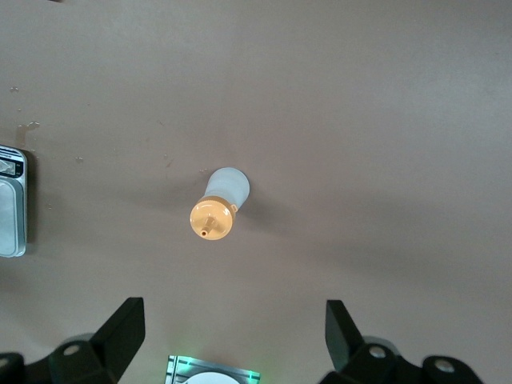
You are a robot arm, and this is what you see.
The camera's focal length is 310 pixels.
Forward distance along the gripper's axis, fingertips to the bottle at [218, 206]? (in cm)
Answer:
21 centimeters
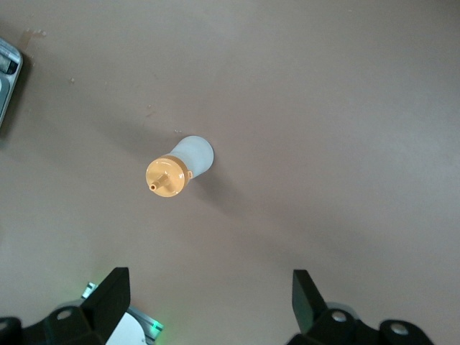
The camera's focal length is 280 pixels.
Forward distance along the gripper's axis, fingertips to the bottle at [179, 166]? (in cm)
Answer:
20 centimeters
